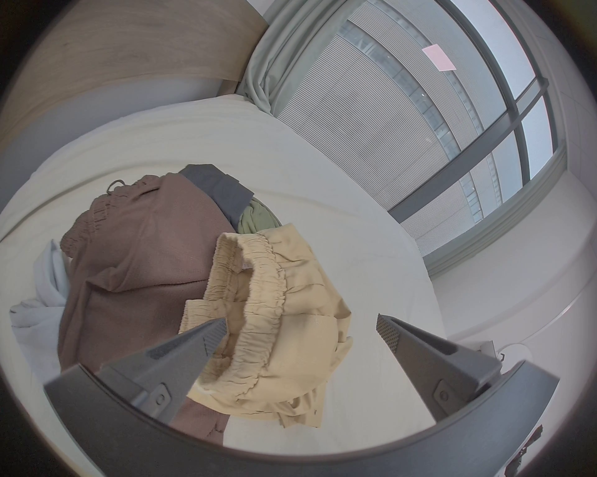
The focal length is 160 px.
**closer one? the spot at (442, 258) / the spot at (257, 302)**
spot at (257, 302)

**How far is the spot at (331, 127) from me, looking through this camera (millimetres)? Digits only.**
977

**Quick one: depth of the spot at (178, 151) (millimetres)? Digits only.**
281

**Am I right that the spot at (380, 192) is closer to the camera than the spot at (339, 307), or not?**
No

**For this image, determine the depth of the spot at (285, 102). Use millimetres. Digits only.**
806

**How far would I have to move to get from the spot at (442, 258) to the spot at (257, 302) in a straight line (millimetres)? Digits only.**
2055

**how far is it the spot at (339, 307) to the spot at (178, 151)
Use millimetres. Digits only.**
451

